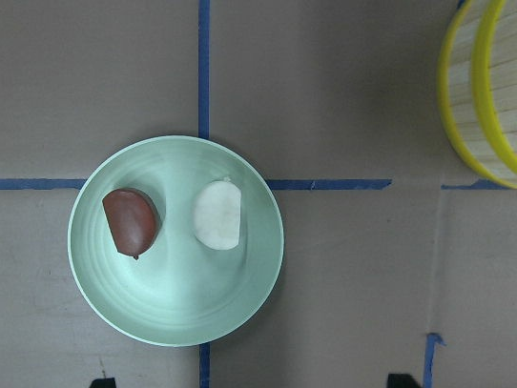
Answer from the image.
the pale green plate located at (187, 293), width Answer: I'd say 19.9 cm.
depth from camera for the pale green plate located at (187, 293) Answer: Its depth is about 44.2 cm.
